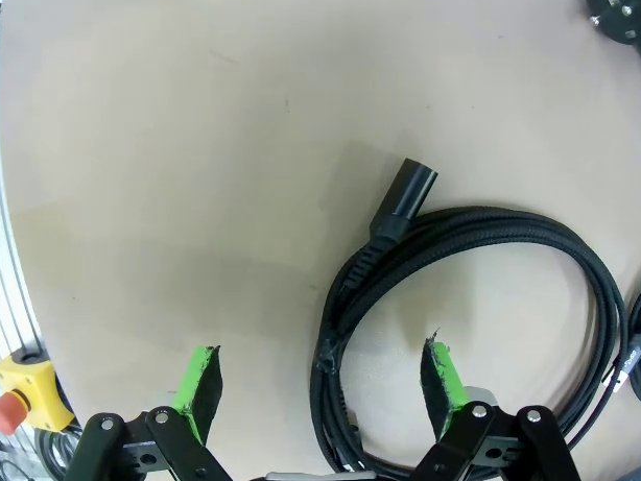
At what distance from the camera does the surface at (125, 303) appear in cm? 16.1 cm
Compute the depth of the counter at (146, 144) in camera coordinates. In cm, please. 14.6 cm
What's the distance from my viewpoint to the surface at (218, 328) in cm? 16.3 cm
The counter at (146, 144) and the surface at (125, 303): distance in cm? 7.5 cm
